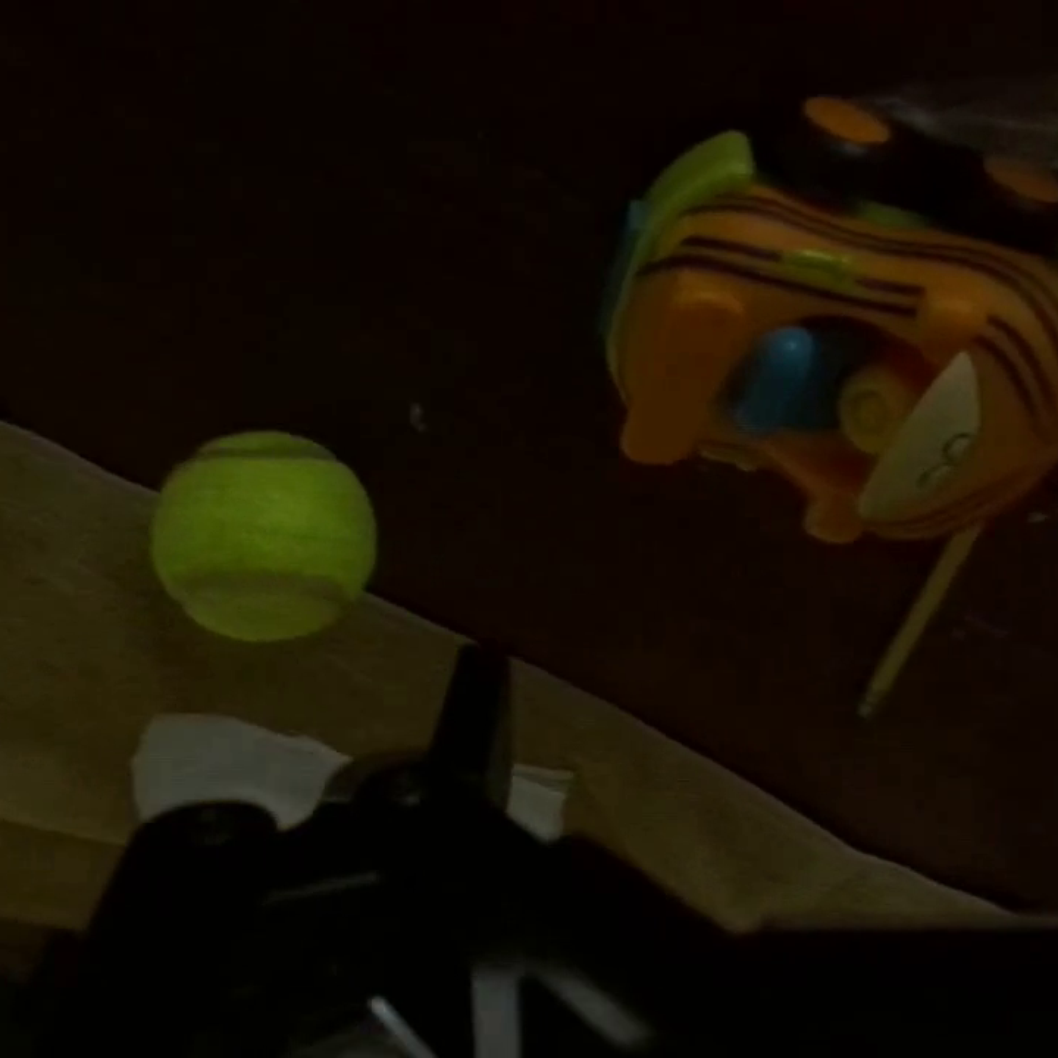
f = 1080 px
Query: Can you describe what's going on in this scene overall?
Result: A dim view shows a dark surface with a tan, paper- or cloth-like material running across the lower part. A yellow-green tennis ball sits near the edge of the tan material, and an orange toy vehicle with a thin stick beside it is at the right. Black gripper parts fill much of the bottom of the view.
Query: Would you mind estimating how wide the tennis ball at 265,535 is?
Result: 6.0 cm
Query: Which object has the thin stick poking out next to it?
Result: The thin stick is next to the orange toy vehicle.
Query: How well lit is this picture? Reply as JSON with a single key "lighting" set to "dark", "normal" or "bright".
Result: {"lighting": "dark"}
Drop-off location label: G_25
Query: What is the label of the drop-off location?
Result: It is G_25.
